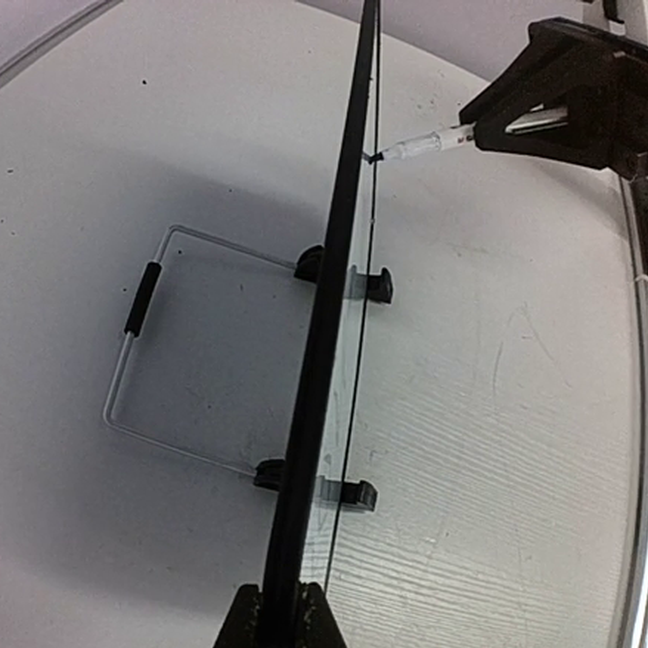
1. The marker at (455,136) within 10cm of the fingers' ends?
no
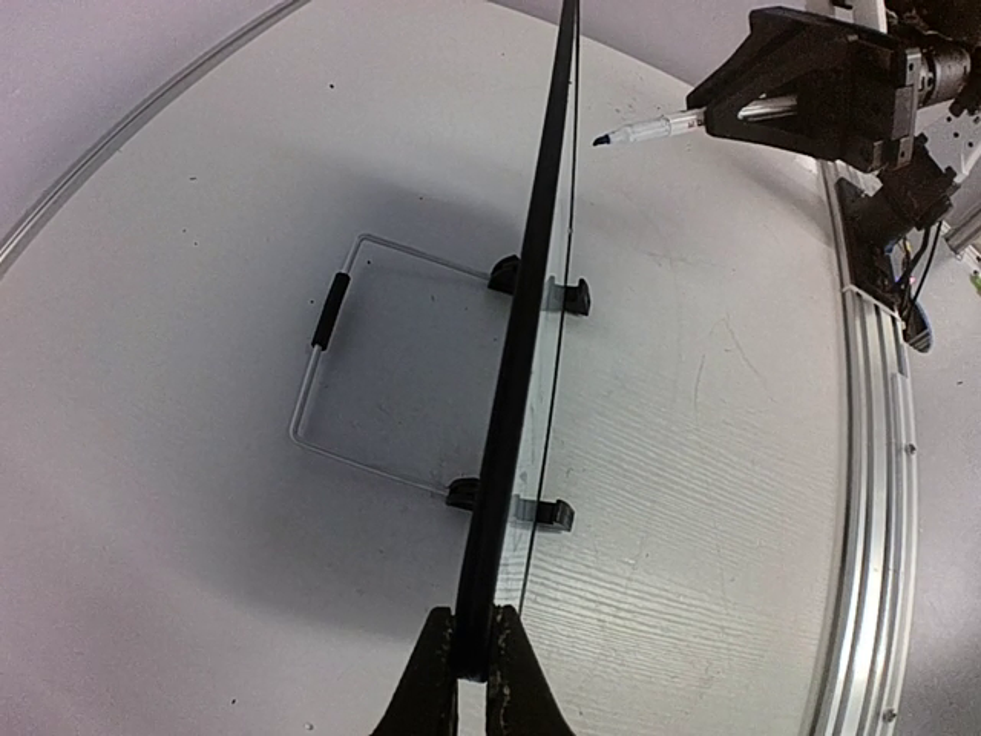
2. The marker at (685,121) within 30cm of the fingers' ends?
yes
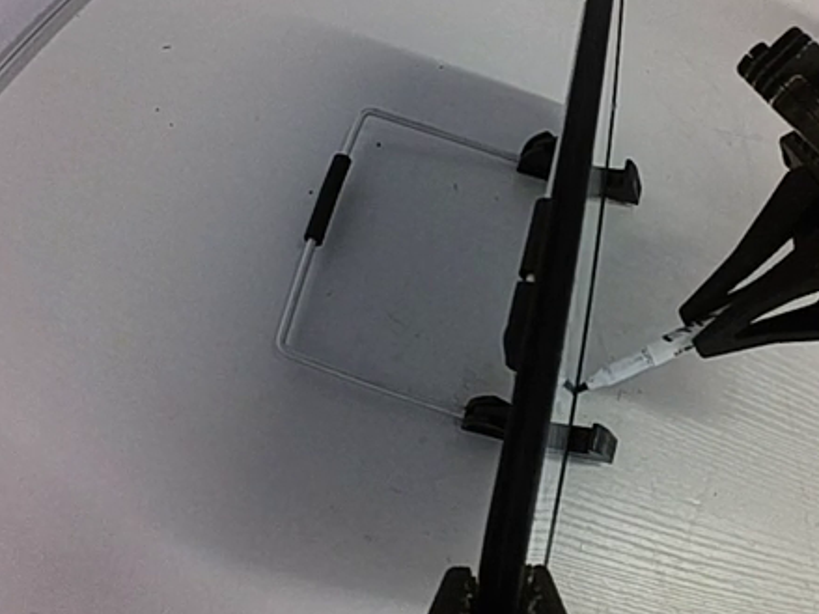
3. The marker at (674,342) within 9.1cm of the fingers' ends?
no
